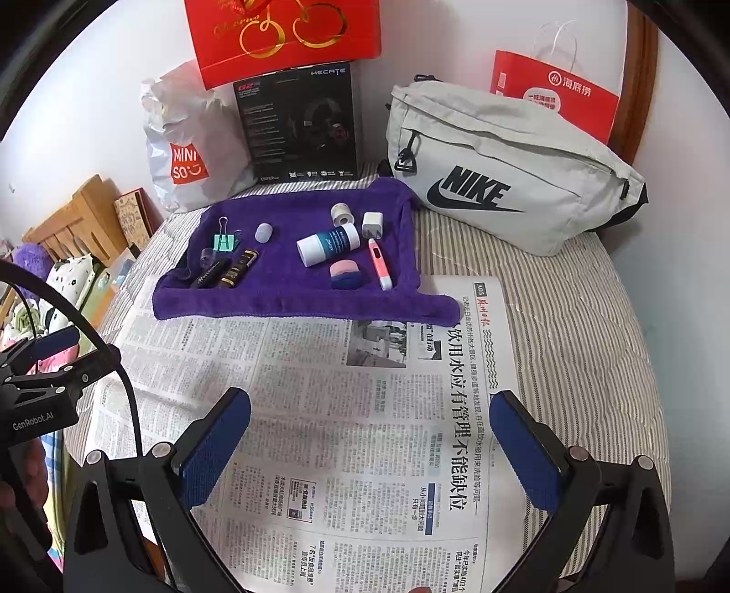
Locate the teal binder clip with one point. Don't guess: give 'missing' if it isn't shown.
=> 225,241
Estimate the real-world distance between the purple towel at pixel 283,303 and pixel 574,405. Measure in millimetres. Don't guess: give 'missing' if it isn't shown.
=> Approx. 342 millimeters.
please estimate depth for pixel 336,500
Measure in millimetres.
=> Approx. 200 millimeters.
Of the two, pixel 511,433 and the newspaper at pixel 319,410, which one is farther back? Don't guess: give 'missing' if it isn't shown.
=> The newspaper at pixel 319,410.
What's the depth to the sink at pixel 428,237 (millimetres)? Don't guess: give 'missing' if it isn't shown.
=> missing
